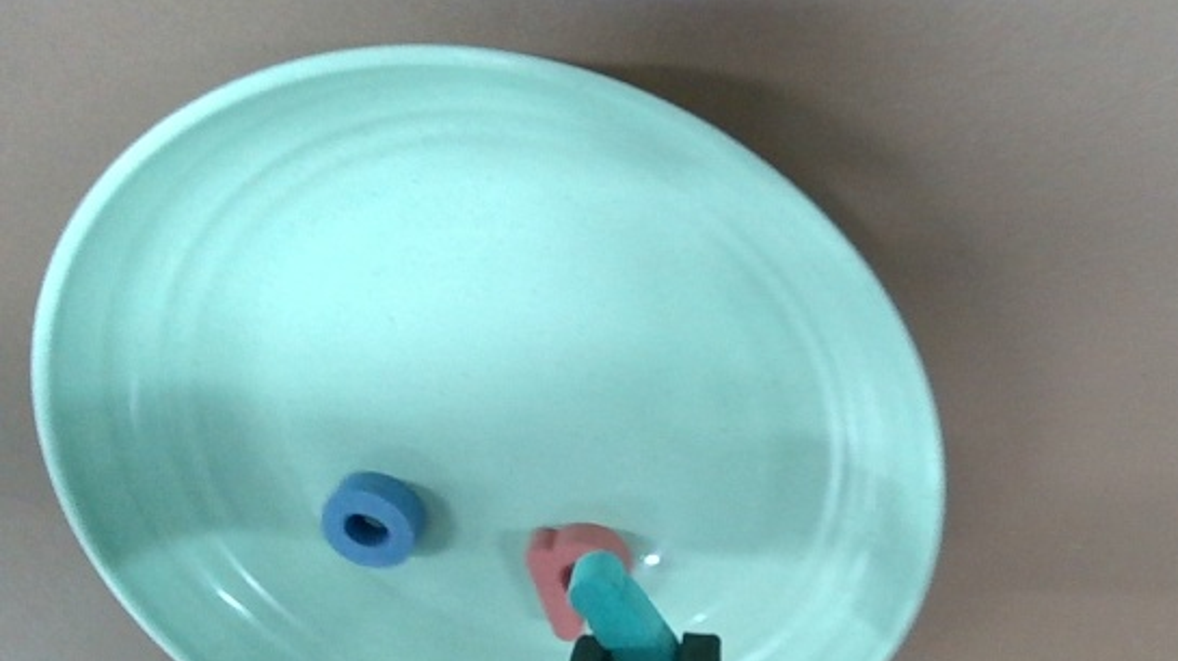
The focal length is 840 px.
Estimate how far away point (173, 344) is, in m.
0.182
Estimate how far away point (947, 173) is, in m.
0.171
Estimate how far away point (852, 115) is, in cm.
16.7
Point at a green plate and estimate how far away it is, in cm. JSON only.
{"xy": [714, 316], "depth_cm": 18.2}
